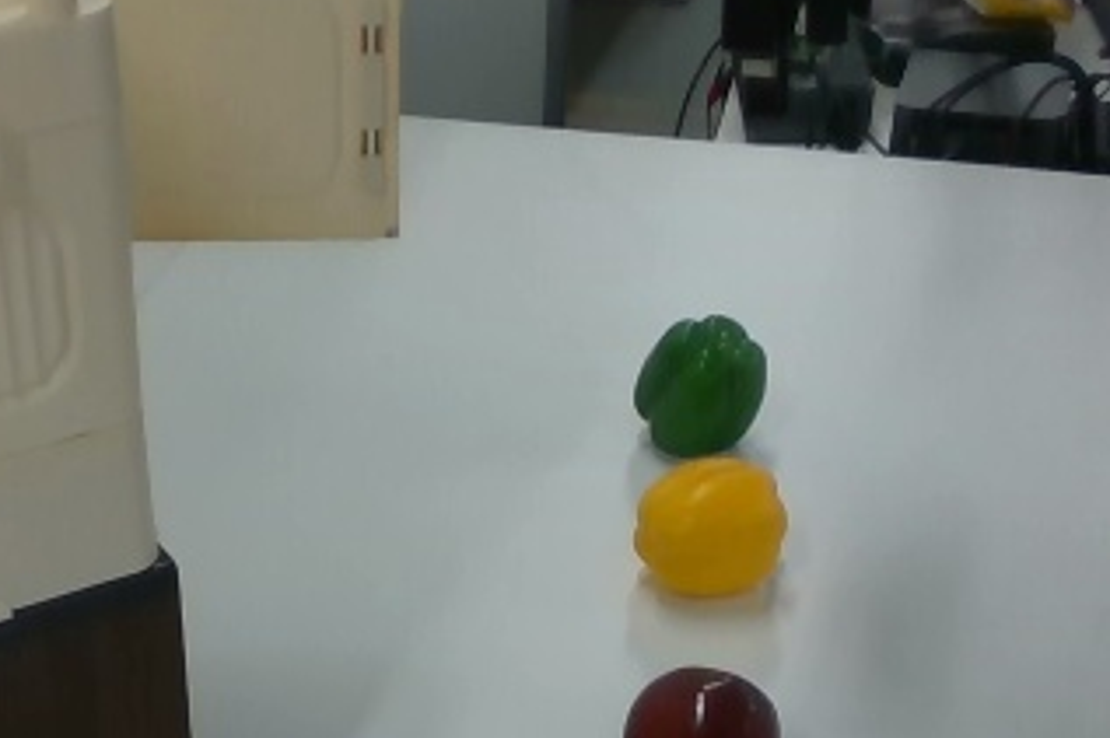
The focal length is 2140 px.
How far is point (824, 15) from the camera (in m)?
1.206
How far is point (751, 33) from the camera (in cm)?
111.3
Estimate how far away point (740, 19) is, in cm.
111.7
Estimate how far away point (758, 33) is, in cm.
111.1
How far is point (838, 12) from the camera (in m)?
1.201
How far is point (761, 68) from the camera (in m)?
1.140
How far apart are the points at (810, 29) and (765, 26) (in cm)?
12.9
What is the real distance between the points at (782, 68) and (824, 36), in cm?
9.5
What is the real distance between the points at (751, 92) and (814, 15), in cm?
9.9
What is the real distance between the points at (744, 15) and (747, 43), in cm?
2.7
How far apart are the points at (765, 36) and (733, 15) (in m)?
0.020
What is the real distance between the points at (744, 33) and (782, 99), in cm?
5.2
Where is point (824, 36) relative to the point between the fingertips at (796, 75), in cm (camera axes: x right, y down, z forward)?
2.2, -2.9, 2.4
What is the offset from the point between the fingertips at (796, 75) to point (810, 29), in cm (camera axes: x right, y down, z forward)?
1.4, -3.3, 2.6
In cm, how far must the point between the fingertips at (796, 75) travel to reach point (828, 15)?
4.6
